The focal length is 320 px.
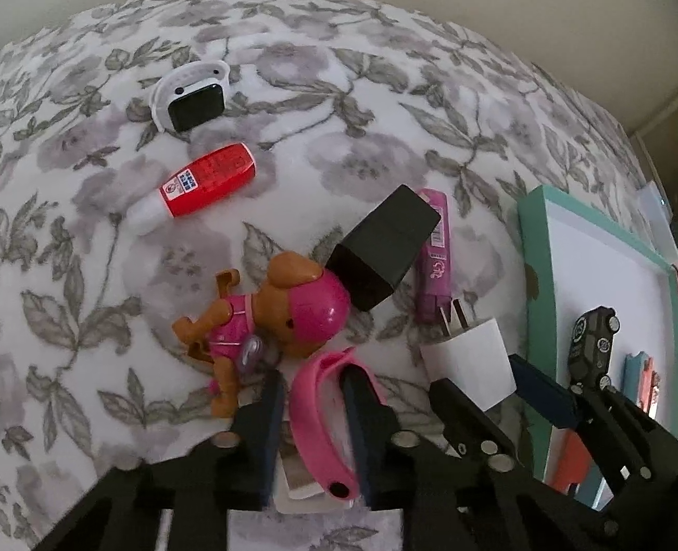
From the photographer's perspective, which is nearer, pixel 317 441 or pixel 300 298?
pixel 317 441

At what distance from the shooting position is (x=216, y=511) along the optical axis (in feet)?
0.160

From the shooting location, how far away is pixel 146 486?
0.177 feet

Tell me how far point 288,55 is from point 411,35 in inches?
6.12

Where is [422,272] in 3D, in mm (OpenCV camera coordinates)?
(46, -2, 172)

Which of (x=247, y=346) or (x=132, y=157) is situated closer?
(x=247, y=346)

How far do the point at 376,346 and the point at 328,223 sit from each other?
2.83 inches

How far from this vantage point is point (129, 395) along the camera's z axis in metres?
0.129

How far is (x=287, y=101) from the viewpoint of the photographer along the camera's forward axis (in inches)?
7.91

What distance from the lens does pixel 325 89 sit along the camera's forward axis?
0.210 meters

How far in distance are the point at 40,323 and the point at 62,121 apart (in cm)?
17.3

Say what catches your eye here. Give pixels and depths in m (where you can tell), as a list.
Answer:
- toy dog [271,315]: 0.129 m
- pink watch band [320,425]

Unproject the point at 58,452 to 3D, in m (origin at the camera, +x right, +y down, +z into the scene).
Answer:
(-0.156, 0.098, 0.106)

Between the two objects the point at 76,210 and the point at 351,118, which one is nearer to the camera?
the point at 76,210

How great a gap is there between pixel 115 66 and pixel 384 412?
0.334 metres

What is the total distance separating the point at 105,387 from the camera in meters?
0.127

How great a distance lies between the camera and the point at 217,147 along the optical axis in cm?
18.0

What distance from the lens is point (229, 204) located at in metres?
0.170
